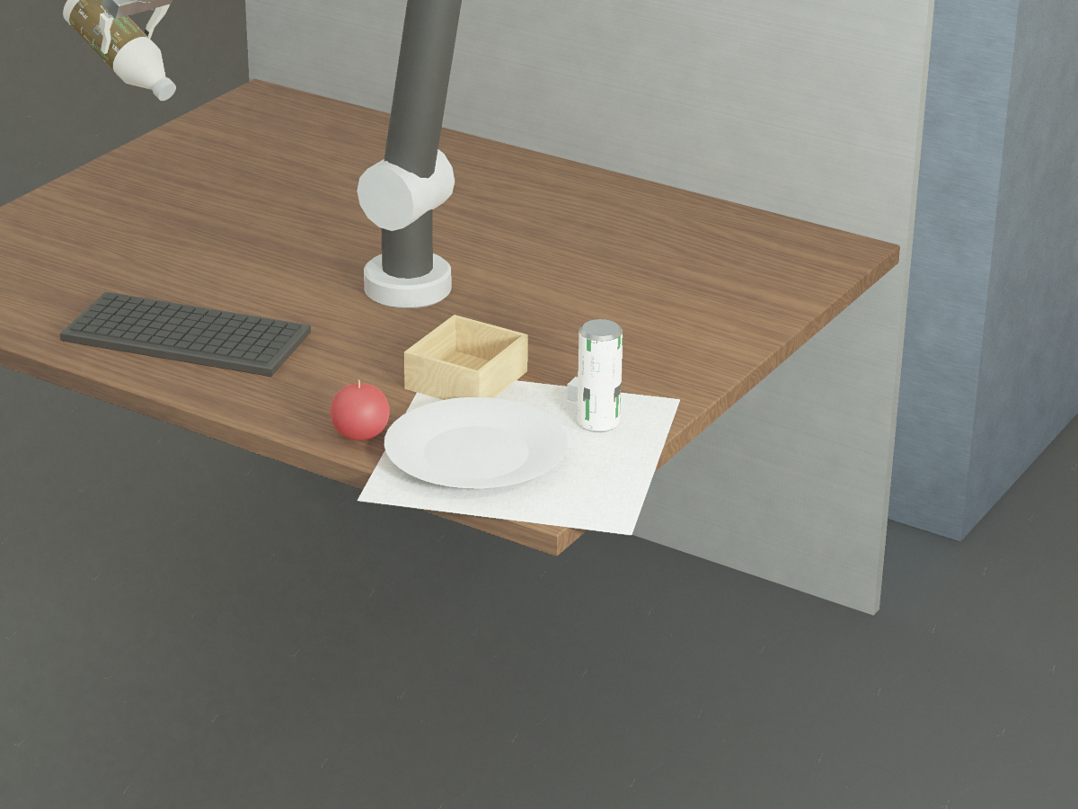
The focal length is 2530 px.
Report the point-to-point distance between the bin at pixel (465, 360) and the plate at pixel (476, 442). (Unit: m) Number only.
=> 0.22
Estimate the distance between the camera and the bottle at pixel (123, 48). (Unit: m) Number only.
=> 3.52
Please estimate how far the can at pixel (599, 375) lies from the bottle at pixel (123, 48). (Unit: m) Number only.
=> 0.91
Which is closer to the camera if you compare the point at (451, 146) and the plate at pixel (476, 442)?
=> plate at pixel (476, 442)
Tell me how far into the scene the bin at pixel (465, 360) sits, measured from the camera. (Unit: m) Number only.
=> 3.28
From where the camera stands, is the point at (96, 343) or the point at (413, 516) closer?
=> point at (96, 343)
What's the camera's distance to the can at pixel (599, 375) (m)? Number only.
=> 3.08
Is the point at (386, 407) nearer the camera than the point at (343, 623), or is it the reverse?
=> point at (386, 407)
